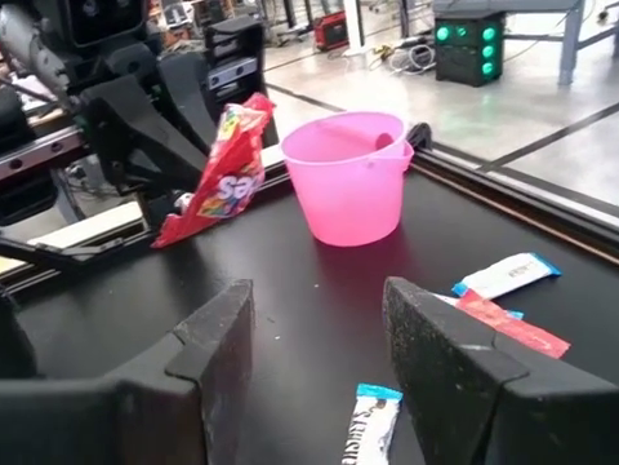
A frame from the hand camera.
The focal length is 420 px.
### I want to know how far the spot at pixel (559, 144) is from the camera. Answer in centimetres. No need to be exact.
234 centimetres, roughly.

### I want to know how far the spot at pixel (573, 49) is from the camera. Answer in centimetres. No need to be exact.
294 centimetres, roughly.

### I want to know how far the spot at pixel (512, 75) is from the camera. Answer in centimetres. No need to be exact.
332 centimetres, roughly.

### I want to know how far the spot at pixel (365, 302) is from the camera. Answer in centimetres. No need to be exact.
42 centimetres, roughly.

### I want to know how far the spot at pixel (130, 60) is from the camera. Answer in centimetres. No need to be exact.
21 centimetres, roughly.

